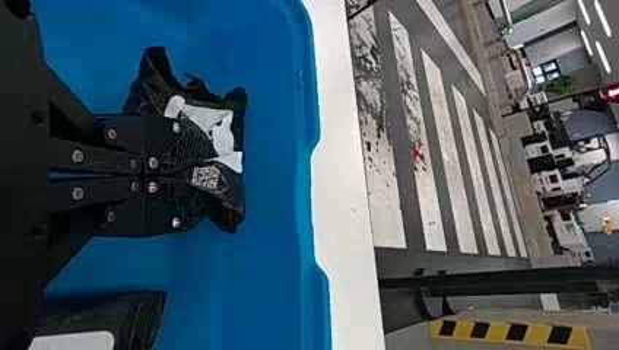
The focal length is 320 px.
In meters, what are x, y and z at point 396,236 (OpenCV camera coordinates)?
(0.520, 0.400, 1.999)

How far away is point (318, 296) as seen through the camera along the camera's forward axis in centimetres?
18.3

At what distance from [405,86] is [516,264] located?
3101mm

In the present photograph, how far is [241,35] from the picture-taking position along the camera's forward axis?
25.2cm

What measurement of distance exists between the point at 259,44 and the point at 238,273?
17.3cm

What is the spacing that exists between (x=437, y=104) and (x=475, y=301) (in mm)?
1971

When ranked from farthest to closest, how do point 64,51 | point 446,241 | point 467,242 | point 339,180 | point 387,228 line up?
point 467,242
point 446,241
point 387,228
point 339,180
point 64,51

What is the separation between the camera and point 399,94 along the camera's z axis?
104.67 inches

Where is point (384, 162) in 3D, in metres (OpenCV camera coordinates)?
(0.474, -0.075, 2.127)

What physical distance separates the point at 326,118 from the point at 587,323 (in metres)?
2.069

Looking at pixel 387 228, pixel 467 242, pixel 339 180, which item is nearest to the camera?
pixel 339 180

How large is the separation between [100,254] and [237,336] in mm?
94

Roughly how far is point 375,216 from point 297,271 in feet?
5.709

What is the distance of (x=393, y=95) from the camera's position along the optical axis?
2539 millimetres

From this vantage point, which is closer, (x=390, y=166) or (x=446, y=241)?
(x=390, y=166)

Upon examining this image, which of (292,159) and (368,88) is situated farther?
(368,88)

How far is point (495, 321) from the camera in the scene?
180.6 cm

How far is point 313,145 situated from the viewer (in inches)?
8.52

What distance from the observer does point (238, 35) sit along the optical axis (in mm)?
252

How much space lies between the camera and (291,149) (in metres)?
0.214

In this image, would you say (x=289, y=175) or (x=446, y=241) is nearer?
(x=289, y=175)

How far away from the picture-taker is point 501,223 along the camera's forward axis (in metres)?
4.147

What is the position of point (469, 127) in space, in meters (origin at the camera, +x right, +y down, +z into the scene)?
(2.055, -0.612, 4.171)
